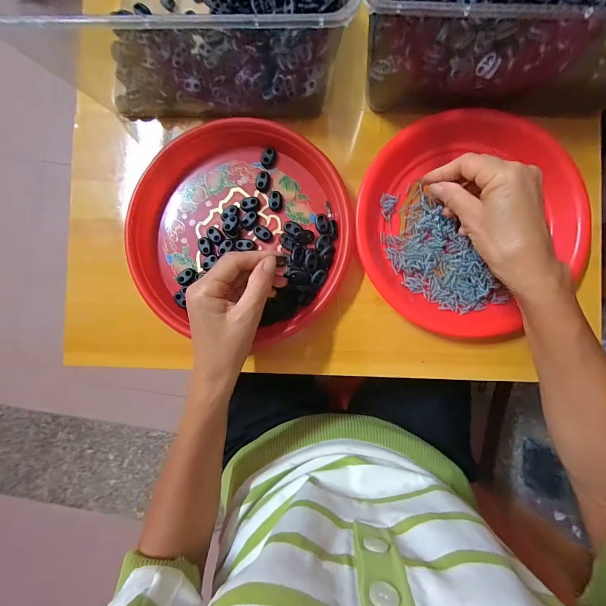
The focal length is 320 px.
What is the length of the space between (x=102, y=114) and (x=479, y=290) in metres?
0.518

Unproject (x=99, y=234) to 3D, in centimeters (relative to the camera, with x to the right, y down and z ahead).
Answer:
(-28.0, -9.5, 43.5)

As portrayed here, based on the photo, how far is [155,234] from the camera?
1.202ft

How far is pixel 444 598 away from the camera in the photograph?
18.6cm

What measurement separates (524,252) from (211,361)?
260mm

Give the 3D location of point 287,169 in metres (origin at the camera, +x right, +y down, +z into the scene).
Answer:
(-0.017, -0.153, 0.358)

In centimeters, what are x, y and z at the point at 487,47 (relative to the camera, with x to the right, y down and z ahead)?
(16.9, -23.4, 28.2)

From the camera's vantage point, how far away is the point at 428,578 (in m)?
0.200

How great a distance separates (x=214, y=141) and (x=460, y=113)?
0.886 ft

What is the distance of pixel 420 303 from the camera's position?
1.115ft

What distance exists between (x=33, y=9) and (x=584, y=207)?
1.557 metres

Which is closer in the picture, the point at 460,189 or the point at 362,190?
the point at 460,189

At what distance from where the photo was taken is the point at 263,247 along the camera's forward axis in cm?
35.7

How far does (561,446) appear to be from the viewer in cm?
27.7

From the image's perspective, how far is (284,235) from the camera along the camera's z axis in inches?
13.94

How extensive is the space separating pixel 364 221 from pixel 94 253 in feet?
1.177

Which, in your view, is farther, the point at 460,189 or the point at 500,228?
the point at 460,189

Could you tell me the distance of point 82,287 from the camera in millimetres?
409

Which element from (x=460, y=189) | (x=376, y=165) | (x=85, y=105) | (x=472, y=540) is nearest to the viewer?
(x=472, y=540)

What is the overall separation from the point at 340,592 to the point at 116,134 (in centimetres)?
55.6

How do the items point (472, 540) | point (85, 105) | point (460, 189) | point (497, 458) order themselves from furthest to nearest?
point (497, 458) > point (85, 105) > point (460, 189) > point (472, 540)

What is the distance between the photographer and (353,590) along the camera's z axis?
7.75 inches

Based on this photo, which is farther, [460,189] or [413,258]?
[413,258]
